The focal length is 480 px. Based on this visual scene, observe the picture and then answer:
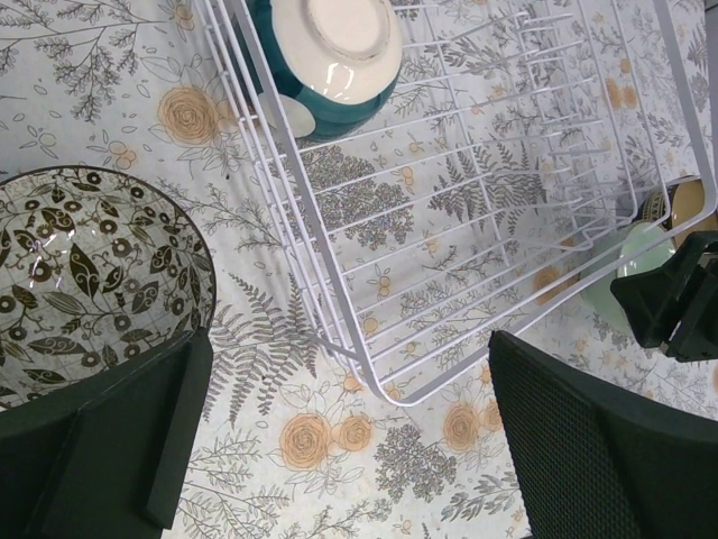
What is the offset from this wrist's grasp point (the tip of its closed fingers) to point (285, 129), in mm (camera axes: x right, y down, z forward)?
(-31, -87, 82)

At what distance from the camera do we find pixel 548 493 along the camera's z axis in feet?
0.339

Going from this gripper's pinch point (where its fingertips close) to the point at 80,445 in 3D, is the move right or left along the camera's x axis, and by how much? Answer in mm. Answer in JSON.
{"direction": "left", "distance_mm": 42}

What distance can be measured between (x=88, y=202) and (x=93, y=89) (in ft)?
0.305

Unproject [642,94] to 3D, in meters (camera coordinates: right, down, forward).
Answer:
(0.359, -0.221, 0.613)

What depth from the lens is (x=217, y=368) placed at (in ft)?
1.032

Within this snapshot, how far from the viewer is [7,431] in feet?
0.222

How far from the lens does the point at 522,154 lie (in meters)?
0.486

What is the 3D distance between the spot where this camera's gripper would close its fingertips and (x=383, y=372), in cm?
24.1

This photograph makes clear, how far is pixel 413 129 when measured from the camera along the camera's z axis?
41.7 cm

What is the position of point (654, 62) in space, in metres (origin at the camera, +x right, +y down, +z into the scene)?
(0.388, -0.271, 0.633)

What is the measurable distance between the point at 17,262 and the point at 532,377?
249mm

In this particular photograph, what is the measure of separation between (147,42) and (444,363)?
0.326 m

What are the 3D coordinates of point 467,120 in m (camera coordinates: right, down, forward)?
(0.101, -0.138, 0.451)

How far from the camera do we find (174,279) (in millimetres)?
267

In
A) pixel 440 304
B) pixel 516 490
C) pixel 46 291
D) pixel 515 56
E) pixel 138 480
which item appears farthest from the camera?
pixel 515 56

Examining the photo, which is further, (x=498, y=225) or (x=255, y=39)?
(x=498, y=225)

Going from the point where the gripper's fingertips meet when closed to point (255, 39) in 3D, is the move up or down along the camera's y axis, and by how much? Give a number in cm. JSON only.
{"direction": "up", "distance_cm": 12.7}

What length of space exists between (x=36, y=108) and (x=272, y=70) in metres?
0.138

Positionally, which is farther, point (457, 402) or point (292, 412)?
point (457, 402)

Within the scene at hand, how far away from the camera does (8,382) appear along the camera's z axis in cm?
21.1

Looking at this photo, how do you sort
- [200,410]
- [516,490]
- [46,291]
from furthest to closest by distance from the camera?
[516,490], [46,291], [200,410]

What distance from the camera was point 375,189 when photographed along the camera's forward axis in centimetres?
39.1

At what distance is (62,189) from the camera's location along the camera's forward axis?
0.229 m

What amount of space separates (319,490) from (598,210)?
422 millimetres

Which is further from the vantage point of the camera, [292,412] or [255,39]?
[292,412]

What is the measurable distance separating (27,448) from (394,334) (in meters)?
0.333
